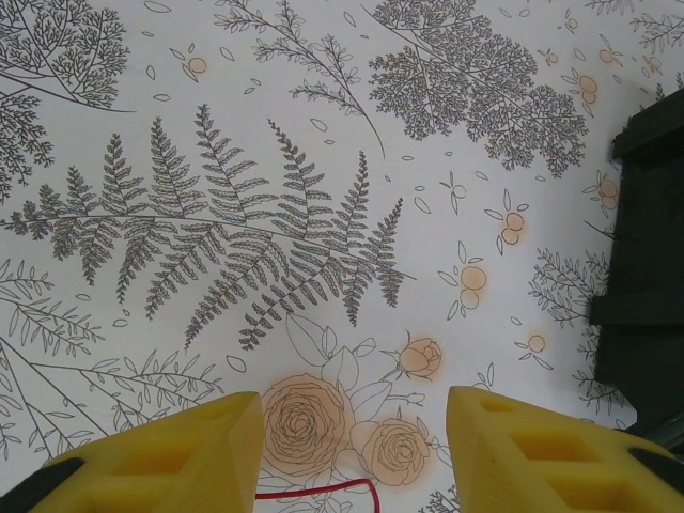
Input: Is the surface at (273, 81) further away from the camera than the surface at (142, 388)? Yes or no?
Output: yes
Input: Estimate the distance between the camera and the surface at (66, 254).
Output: 15.8 cm
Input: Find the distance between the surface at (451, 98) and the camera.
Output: 20.7 cm
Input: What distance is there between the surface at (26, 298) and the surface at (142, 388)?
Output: 5.4 cm
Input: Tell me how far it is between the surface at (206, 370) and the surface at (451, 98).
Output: 16.9 cm
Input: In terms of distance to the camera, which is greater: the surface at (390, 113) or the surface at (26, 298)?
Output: the surface at (390, 113)
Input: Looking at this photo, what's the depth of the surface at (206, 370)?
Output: 16.1 cm
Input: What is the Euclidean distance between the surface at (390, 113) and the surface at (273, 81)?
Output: 5.6 cm
